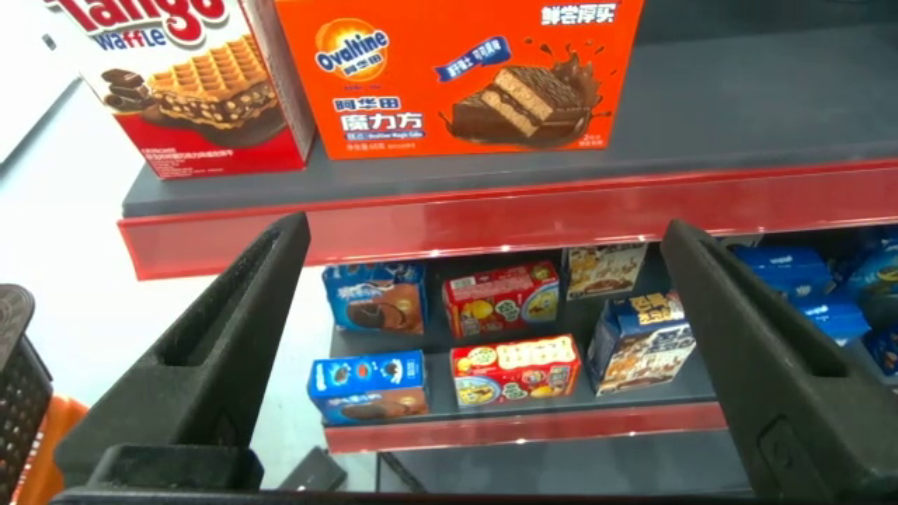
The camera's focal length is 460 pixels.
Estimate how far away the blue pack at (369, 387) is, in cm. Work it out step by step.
True size ≈ 12.3 cm
Edges: (309, 393), (425, 383)
Size in the image = sqrt((425 - 309)^2 + (393 - 383)^2) = 116 px
Depth = focal length * true size / size in the image = 460 * 12.3 / 116 = 48.8 cm
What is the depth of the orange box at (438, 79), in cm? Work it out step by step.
True size ≈ 15.5 cm
Edges: (302, 79), (623, 79)
Size in the image = 623 - 302 = 321 px
Depth = focal length * true size / size in the image = 460 * 15.5 / 321 = 22.2 cm
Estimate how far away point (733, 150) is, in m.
0.232
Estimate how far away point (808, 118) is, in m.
0.245
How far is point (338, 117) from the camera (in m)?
0.240
